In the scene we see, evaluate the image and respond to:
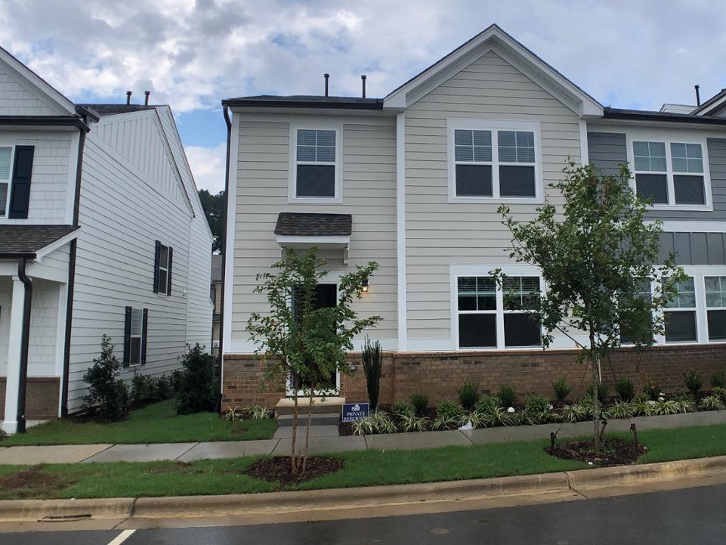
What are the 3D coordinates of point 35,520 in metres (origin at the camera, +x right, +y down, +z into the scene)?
(-3.53, 2.69, 7.09)

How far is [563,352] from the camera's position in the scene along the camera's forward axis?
12949mm

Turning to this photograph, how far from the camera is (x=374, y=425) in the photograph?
1082 centimetres

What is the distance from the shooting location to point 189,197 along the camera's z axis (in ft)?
76.8

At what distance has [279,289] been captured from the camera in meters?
8.26

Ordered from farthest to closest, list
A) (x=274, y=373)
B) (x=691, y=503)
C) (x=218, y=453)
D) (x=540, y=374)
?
(x=540, y=374), (x=218, y=453), (x=274, y=373), (x=691, y=503)

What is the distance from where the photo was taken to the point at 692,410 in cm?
1135

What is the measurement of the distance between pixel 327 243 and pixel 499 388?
472cm

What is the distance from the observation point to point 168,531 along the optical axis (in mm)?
6516

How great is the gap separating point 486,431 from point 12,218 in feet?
35.2

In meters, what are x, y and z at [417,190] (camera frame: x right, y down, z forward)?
(1.23, -1.82, 13.19)

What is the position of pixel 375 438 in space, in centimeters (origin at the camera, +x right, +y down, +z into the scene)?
(24, 276, 1015)

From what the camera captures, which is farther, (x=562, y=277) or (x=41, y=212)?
(x=41, y=212)

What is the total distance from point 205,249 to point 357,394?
612 inches

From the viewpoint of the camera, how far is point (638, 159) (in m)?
13.9

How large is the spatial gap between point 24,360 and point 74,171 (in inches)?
160

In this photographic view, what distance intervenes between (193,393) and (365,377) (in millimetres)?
3834

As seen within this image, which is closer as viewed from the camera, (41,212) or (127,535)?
(127,535)

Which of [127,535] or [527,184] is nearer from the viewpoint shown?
[127,535]

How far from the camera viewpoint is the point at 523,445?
890 centimetres

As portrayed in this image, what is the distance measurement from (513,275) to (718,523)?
25.3ft

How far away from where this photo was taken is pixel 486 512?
655cm

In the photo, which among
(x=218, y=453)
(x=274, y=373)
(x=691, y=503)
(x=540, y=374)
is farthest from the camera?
(x=540, y=374)
